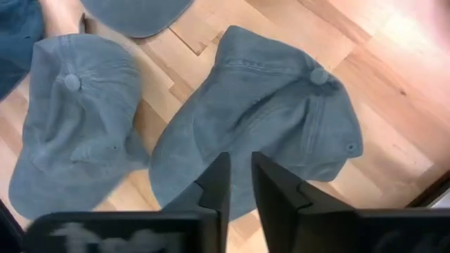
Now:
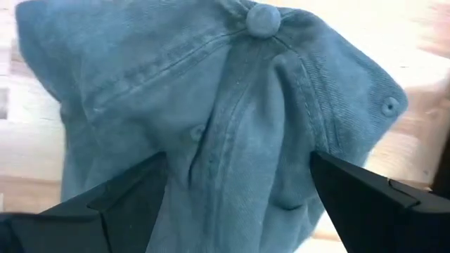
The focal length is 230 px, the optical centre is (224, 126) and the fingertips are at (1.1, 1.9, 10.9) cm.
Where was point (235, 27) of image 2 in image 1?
[305, 72]
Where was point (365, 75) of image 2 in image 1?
[348, 124]
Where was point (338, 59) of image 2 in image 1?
[336, 109]
